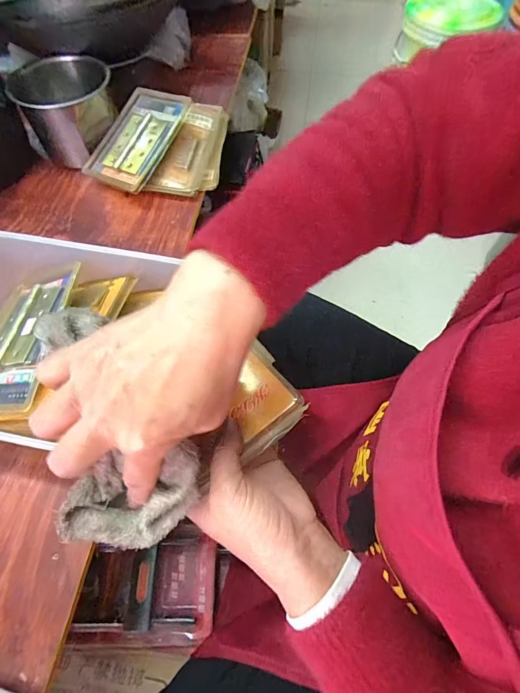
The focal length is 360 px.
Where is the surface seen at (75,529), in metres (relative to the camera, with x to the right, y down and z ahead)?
(-0.119, 0.118, 0.231)

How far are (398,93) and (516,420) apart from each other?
0.672 feet

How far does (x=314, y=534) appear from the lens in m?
0.24

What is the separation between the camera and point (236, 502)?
0.722 feet

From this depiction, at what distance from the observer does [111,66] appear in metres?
0.64

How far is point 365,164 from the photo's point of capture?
21.6cm

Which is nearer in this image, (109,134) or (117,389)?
(117,389)

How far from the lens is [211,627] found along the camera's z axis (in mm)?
457

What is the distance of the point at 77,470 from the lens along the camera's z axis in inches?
7.77

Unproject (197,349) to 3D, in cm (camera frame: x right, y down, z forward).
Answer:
(-3.2, 0.1, 18.2)

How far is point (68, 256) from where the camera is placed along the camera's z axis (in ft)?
1.36

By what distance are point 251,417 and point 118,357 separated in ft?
0.38

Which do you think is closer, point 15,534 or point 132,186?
point 15,534

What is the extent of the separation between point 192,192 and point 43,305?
11.28 inches

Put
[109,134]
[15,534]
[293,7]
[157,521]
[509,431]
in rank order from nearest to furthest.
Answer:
[509,431] → [157,521] → [15,534] → [109,134] → [293,7]

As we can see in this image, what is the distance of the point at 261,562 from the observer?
221 millimetres

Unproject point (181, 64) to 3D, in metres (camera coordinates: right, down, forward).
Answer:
(-0.163, -0.582, 0.737)

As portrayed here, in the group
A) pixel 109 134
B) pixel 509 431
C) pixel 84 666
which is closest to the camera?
pixel 509 431

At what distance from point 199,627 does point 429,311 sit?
20.41 inches

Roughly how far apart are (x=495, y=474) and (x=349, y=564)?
12.2 centimetres

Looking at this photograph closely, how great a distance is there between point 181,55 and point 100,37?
0.20m

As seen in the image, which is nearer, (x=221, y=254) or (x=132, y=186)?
(x=221, y=254)

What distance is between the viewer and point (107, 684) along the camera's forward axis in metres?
0.47
